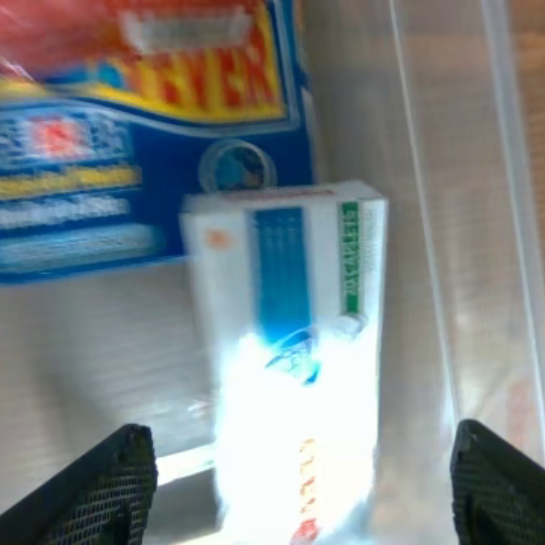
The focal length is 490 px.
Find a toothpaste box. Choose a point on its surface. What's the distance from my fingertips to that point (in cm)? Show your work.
Where the fingertips would meet: at (287, 447), depth ≈ 9.5 cm
Toothpaste box: at (285, 244), depth ≈ 12.4 cm
Forward = object depth − fingertip depth = 12.4 − 9.5 = 2.9 cm
Right of the fingertips ≈ -0.1 cm
Down from the fingertips ≈ -4.1 cm
Total distance = √(forward² + right² + down²) = √(2.9² + (-0.1)² + (-4.1)²) = 5.0 cm
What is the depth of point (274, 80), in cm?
15.3
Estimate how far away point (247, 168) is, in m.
0.151
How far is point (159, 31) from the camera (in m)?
0.144
